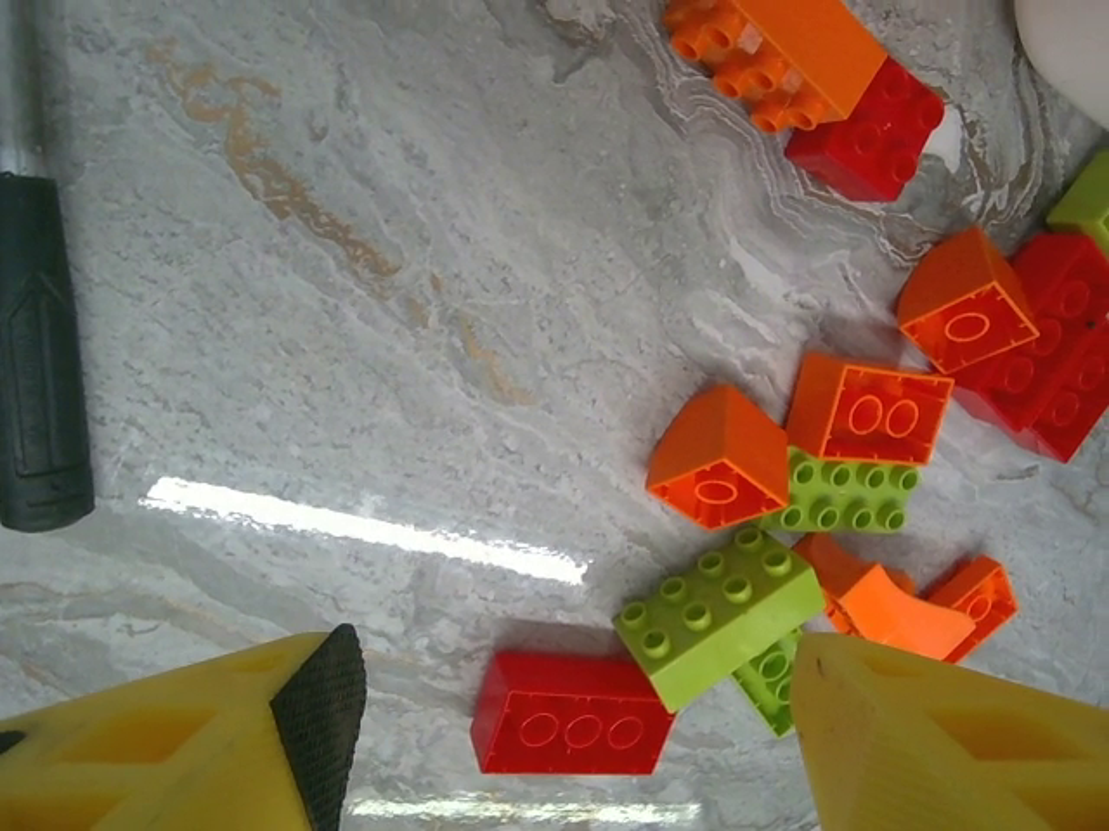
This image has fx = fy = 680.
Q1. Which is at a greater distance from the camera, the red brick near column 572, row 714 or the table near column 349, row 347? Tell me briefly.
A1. The red brick lies farther out.

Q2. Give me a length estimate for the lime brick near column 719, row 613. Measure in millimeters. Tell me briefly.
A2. Probably 64 mm.

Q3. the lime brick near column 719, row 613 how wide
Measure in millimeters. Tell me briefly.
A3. I'd say 36 mm.

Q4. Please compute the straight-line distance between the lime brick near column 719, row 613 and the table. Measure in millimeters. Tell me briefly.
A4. Approximately 140 mm.

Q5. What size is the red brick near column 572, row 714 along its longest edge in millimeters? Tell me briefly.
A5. My estimate is 65 mm.

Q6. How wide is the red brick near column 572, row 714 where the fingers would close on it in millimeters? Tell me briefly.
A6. Best guess: 39 mm.

